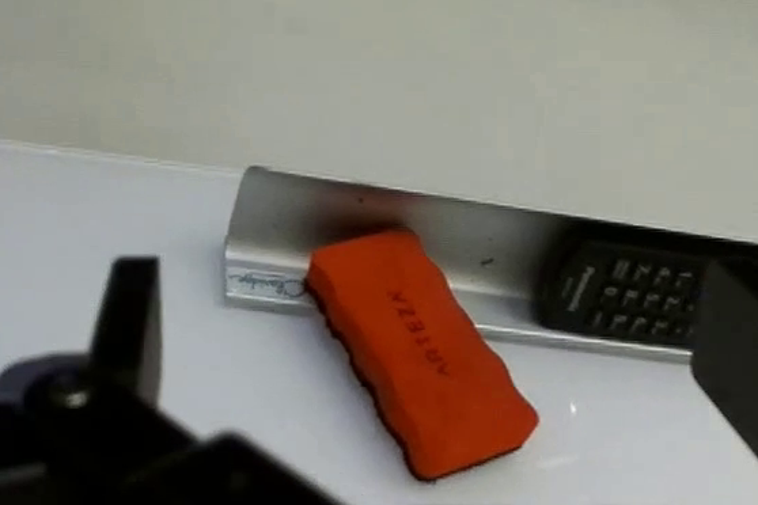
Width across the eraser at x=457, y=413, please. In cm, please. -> Around 5.5 cm across.
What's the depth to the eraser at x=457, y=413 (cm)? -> 40.3 cm or so.
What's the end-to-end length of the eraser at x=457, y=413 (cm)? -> It's 11.0 cm long.
